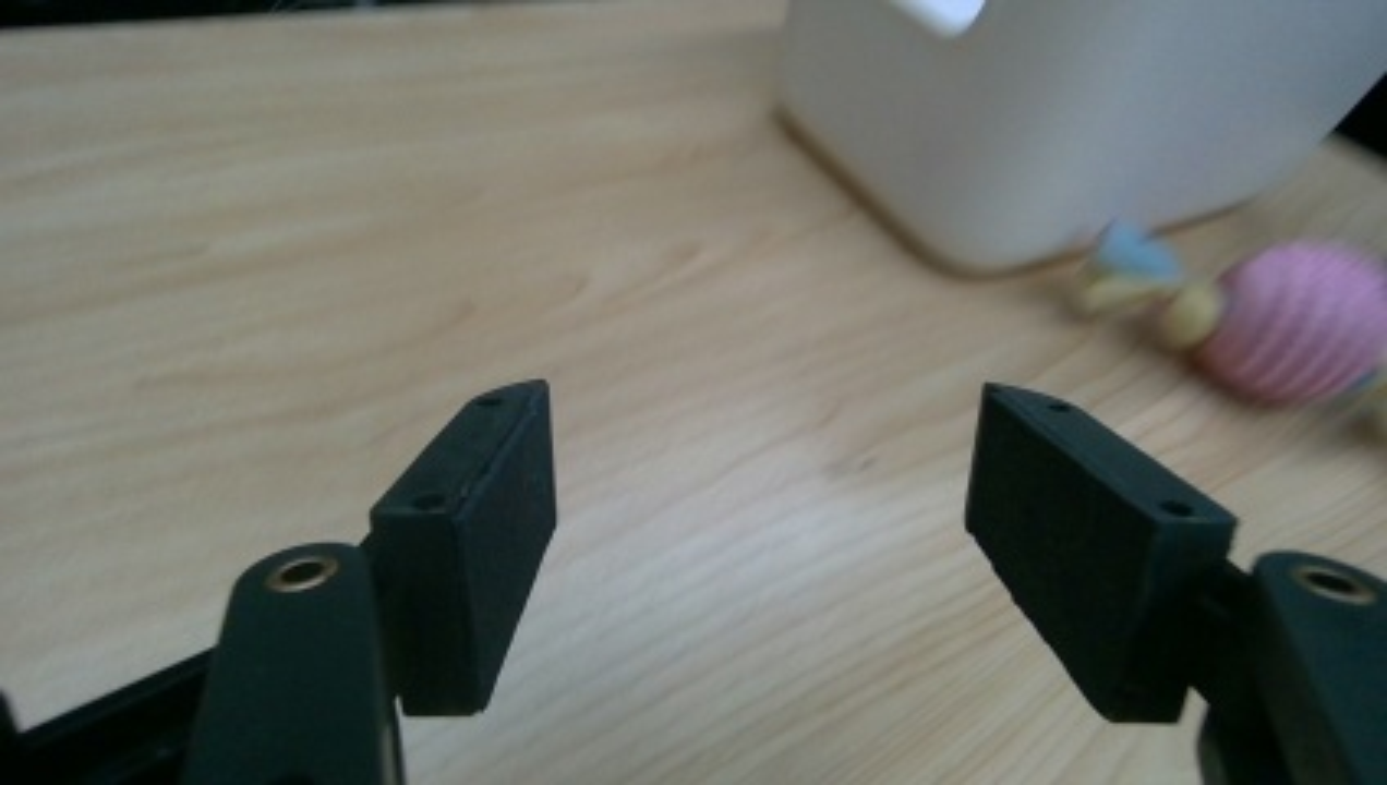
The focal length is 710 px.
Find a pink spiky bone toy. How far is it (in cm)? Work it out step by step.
Location: (1277, 328)
Endpoints: (1224, 387), (1253, 256)
Apparent size = sqrt((1253 - 1224)**2 + (387 - 256)**2) = 134 px
Actual size ~ 4.9 cm
Depth = focal length * actual size / apparent size = 710 * 4.9 / 134 = 26.0 cm
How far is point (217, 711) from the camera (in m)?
0.051
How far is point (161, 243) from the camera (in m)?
0.245
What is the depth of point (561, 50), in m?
0.384
